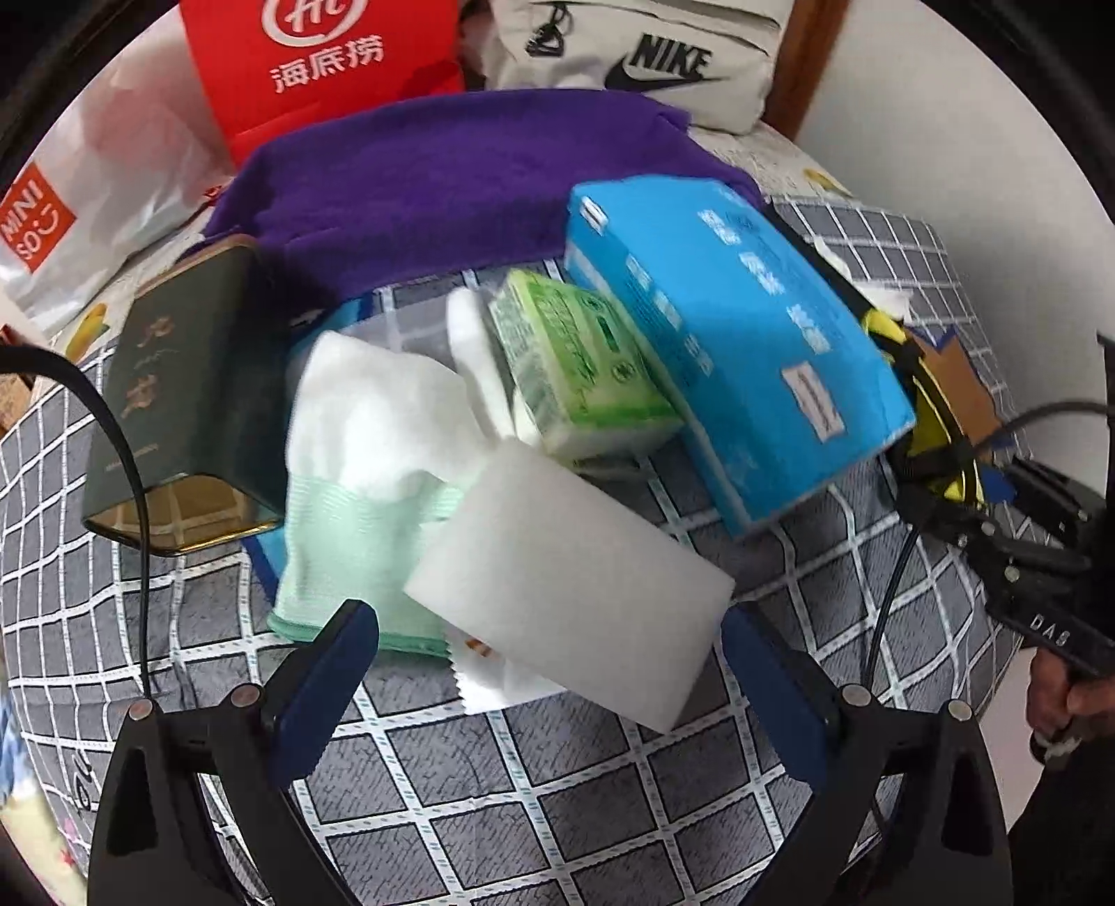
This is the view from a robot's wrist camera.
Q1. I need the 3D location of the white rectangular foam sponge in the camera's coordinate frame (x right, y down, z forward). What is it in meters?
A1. (0.000, 0.021, 0.103)

